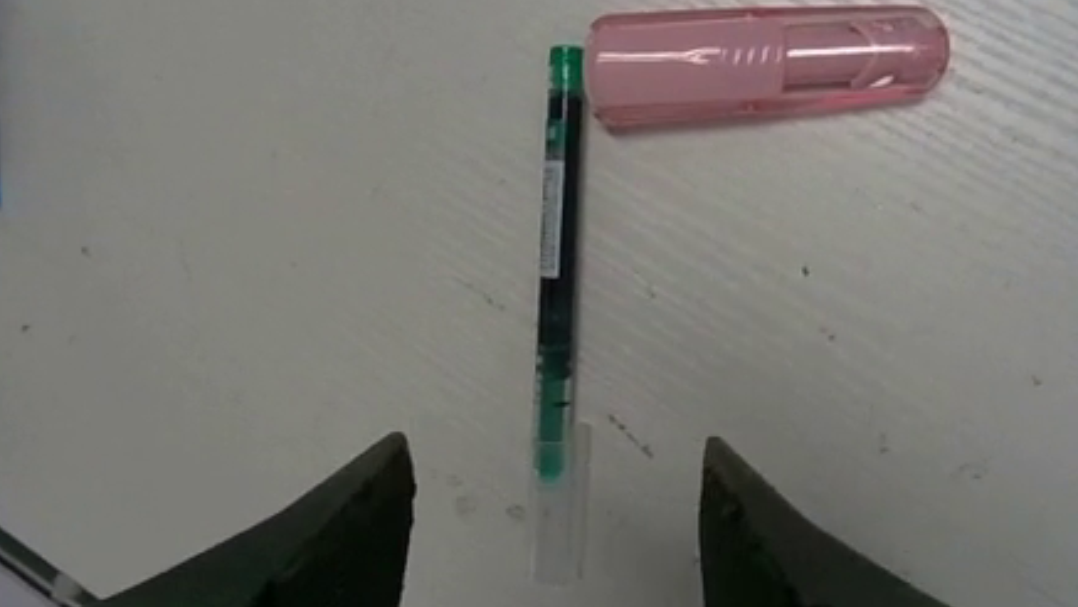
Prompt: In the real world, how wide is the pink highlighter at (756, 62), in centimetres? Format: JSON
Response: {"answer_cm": 2.6}

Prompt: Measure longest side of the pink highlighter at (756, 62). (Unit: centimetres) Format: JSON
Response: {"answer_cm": 8.5}

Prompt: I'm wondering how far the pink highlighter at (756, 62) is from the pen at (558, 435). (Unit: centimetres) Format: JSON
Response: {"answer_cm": 10.8}

